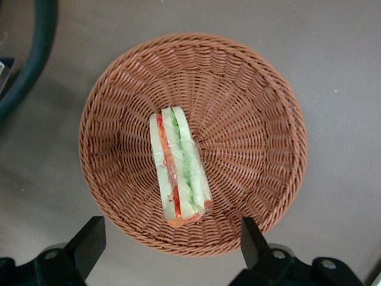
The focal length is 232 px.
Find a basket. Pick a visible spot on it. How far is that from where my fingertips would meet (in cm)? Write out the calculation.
Where the fingertips would meet: pixel (175, 220), depth ≈ 16.3 cm
Basket: pixel (262, 119), depth ≈ 31.6 cm
Forward = object depth - fingertip depth = 31.6 - 16.3 = 15.3 cm
Right of the fingertips ≈ 10.8 cm
Down from the fingertips ≈ -8.9 cm
Distance = √(forward² + right² + down²) = √(15.3² + 10.8² + (-8.9)²) = 20.7 cm
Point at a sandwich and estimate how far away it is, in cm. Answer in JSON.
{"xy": [179, 170], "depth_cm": 25.5}
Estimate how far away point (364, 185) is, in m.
0.334
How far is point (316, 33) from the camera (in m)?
0.302
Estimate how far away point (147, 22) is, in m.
0.320
